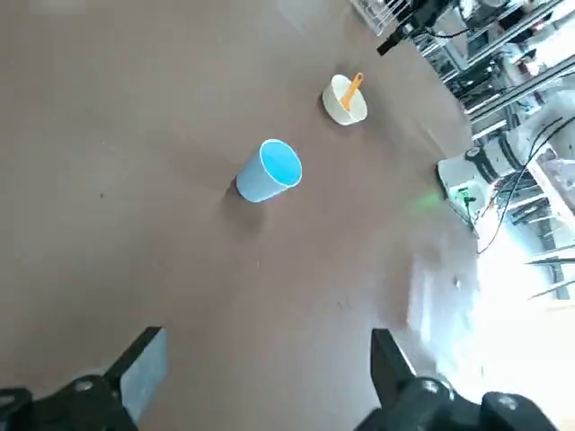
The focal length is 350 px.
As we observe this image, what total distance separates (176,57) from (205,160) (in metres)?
0.189

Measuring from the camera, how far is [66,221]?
14.55 inches

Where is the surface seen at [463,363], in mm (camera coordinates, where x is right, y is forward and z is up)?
(392, 778, -322)

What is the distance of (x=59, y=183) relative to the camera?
0.379 meters

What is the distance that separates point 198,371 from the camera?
1.317ft

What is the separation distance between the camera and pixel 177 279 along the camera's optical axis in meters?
0.425

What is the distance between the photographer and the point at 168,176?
0.470 m

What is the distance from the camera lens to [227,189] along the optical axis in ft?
1.737

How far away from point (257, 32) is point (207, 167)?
391 millimetres

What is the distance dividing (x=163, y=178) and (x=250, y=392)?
0.298 meters

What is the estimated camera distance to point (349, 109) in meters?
0.816

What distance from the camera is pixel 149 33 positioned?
0.542 meters

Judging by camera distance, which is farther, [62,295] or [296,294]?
[296,294]

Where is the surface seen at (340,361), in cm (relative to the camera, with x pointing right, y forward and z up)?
(8.2, 54.7, -22.2)

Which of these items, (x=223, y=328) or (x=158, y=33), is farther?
(x=158, y=33)

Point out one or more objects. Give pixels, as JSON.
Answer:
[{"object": "cup", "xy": [269, 171]}]

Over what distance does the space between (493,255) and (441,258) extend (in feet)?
1.252

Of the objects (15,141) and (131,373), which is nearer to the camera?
(131,373)
